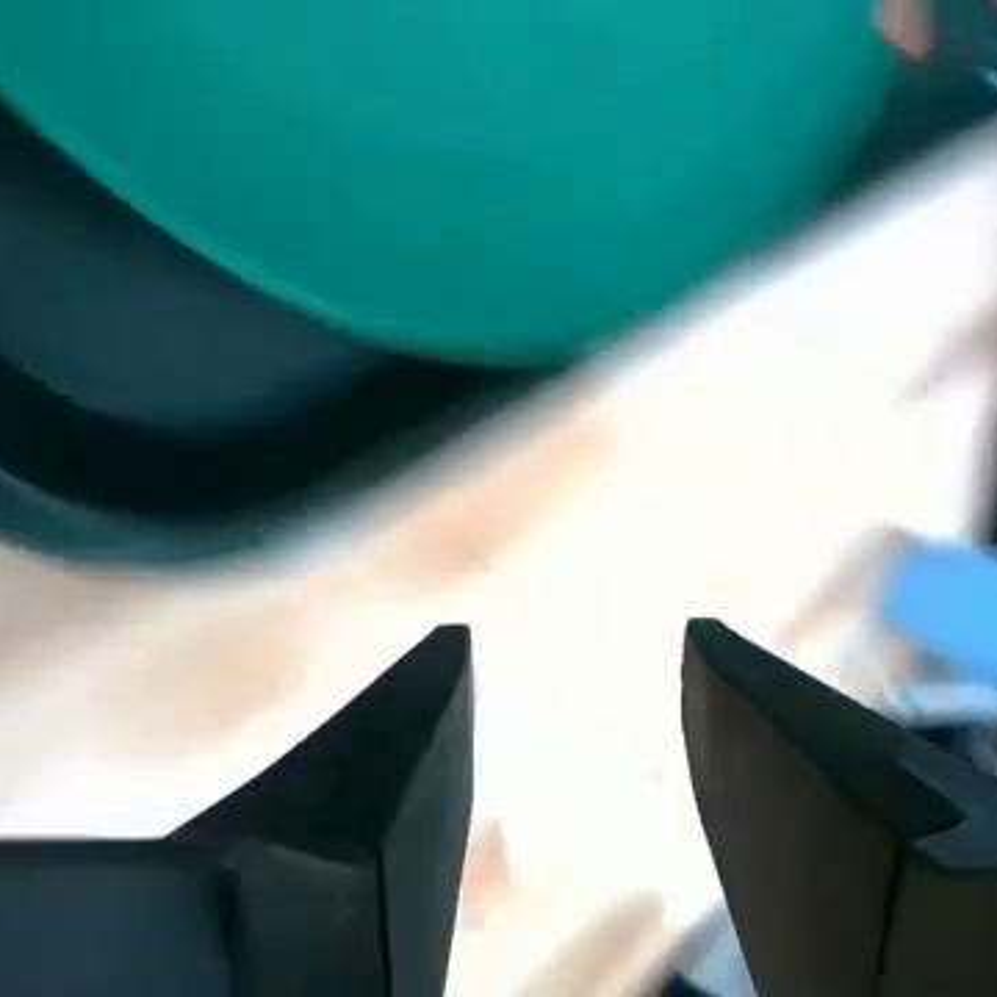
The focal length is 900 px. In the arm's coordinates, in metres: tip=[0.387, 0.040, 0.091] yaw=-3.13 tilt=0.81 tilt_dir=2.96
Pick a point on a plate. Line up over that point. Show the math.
Plate: pixel (402, 167)
Going straight down, the gripper lands at: (206, 461)
Gap right in the image ≈ 0.048 m
Gap up in the image ≈ 0.046 m
Image right, in the arm's axes = (cos(yaw), sin(yaw)) = (cos(-3.13), sin(-3.13)) = (-1.000, -0.012)
Image up, in the arm's axes = (-sin(yaw), cos(yaw)) = (0.012, -1.000)
Move = gap right × image right + gap up × image up = 0.048 × (-1.000, -0.012) + 0.046 × (0.012, -1.000) = (-0.047, -0.047) m
Goal = tip + move = (0.387, 0.040) + (-0.047, -0.047) = (0.340, -0.007) m
Distance to move = √((-0.047)² + (-0.047)²) = 0.066 m
Lined up before moving (within 0.02 m)? 0.066 ≥ 0.02, so no
